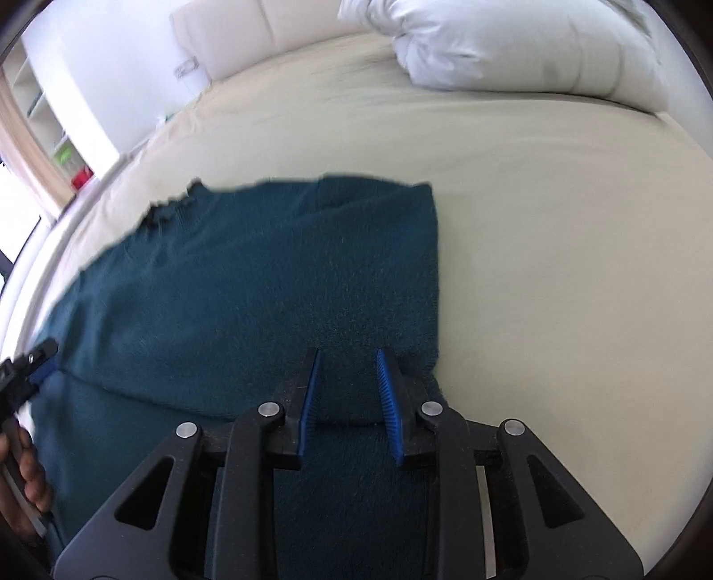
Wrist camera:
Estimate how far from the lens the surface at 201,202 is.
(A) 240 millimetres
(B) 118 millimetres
A
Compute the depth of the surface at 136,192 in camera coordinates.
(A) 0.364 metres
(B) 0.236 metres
A
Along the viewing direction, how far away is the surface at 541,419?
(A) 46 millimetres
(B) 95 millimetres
B
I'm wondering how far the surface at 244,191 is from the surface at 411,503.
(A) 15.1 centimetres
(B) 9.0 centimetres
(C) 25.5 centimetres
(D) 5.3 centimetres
C
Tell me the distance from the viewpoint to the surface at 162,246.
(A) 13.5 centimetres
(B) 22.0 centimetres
B
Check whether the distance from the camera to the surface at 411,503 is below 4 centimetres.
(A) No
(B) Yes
A
